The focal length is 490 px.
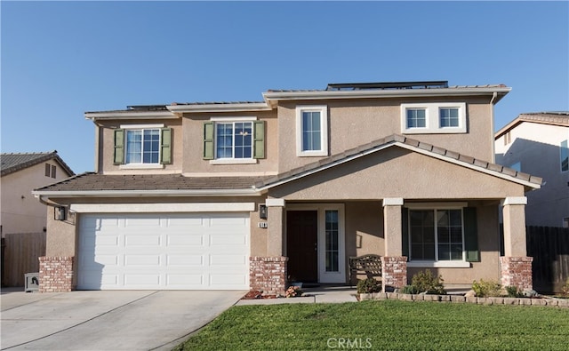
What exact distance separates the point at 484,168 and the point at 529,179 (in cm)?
113

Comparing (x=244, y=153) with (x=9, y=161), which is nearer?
(x=244, y=153)

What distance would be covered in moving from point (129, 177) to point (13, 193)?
7287 millimetres

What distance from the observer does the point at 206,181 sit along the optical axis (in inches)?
579

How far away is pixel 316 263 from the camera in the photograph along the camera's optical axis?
15.0 metres

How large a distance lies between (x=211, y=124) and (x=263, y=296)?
5908 millimetres

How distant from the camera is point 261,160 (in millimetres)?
15398

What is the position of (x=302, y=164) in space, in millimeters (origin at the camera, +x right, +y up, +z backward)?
(545, 319, -14664)

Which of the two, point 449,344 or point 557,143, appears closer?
point 449,344

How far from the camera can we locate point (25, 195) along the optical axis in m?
20.5

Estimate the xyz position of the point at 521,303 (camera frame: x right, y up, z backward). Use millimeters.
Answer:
(5167, -2792, -10695)

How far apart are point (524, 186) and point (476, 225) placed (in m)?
2.38

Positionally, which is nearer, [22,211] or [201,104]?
[201,104]

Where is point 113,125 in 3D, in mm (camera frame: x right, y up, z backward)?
(-5698, 1658, -16328)

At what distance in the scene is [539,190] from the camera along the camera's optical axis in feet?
66.3

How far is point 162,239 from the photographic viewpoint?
14.4 meters

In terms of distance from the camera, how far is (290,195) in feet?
42.3

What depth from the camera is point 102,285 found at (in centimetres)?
1436

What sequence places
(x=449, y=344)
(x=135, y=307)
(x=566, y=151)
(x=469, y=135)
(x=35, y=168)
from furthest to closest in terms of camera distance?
(x=35, y=168) → (x=566, y=151) → (x=469, y=135) → (x=135, y=307) → (x=449, y=344)

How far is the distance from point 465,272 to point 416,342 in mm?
7429

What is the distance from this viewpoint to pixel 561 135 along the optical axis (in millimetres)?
18453

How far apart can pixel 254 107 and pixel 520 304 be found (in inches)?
363

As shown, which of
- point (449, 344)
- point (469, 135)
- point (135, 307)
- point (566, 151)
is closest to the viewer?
point (449, 344)
